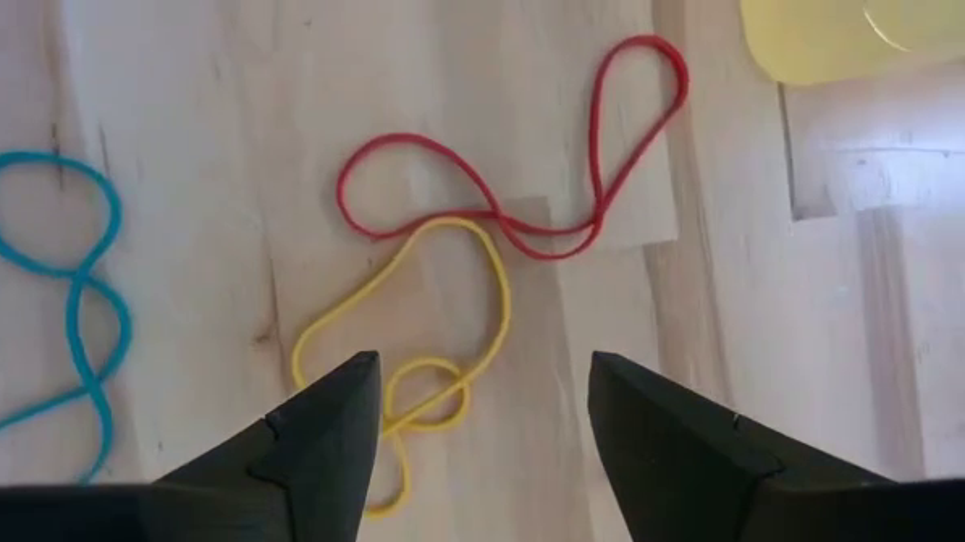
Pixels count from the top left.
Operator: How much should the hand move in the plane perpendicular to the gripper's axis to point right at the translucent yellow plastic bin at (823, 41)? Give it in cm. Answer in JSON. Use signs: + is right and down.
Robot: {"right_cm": 9.8, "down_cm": -7.0}
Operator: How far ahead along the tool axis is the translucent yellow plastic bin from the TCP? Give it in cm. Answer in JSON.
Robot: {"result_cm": 7.0}
